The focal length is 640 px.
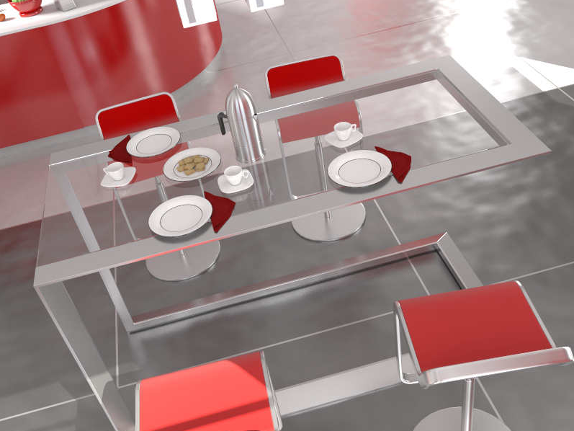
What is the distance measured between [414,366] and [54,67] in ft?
11.5

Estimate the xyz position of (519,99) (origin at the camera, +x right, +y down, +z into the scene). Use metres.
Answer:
(1.53, -0.76, 4.23)

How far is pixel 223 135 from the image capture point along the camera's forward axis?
8.12 feet

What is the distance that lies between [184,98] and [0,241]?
1.80m

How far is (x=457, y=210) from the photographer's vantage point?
3465 millimetres

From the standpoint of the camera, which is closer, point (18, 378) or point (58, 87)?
point (18, 378)

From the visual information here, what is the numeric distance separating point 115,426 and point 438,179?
1511 millimetres

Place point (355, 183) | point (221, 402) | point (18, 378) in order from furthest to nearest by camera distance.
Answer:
1. point (18, 378)
2. point (355, 183)
3. point (221, 402)

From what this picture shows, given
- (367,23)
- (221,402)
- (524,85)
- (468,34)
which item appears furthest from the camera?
(367,23)

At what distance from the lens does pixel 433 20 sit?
5.39 metres

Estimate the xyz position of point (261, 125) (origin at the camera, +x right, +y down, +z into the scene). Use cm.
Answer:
(-10, -35, 249)

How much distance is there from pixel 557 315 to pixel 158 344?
5.98 ft

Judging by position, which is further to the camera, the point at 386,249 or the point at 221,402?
the point at 386,249

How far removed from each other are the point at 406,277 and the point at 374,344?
44cm

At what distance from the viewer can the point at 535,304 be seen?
288cm

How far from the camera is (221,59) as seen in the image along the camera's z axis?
543 cm

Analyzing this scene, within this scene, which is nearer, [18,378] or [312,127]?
[312,127]

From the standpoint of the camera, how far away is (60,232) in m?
2.14

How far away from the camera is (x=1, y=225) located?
400 cm

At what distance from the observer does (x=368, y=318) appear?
2963 millimetres

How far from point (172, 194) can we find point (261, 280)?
116cm

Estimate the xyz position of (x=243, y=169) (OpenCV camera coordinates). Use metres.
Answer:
(-0.15, -0.17, 2.28)

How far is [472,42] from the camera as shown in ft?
16.3
